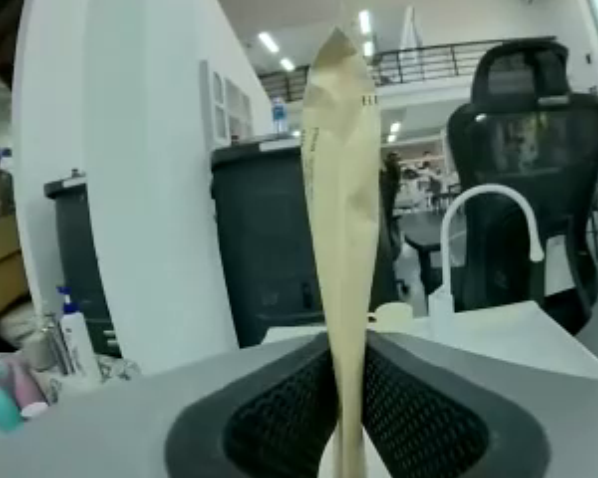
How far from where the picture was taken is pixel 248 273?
951mm

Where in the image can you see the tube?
(335, 249)

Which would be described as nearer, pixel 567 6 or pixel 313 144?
pixel 313 144

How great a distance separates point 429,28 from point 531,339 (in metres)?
6.46

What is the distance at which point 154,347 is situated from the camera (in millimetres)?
732

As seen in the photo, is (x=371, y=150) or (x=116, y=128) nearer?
(x=371, y=150)

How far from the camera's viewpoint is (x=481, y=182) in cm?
65.2

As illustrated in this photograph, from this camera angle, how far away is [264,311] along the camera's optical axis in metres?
0.96

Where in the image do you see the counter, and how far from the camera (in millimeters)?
[495,327], 627 millimeters

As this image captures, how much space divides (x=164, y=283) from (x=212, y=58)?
84.50 inches

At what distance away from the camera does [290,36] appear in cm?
534.1

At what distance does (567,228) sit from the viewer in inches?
24.92

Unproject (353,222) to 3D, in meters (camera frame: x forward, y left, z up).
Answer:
(0.098, -0.018, 0.005)

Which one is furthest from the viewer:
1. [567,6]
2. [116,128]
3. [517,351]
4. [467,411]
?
[567,6]

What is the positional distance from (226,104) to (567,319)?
8.124 feet

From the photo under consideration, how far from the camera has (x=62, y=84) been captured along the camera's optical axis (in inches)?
44.50

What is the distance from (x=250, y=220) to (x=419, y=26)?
243.79 inches

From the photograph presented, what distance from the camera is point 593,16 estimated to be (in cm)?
327.2

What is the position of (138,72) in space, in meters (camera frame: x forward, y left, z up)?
(0.588, 0.377, 0.363)
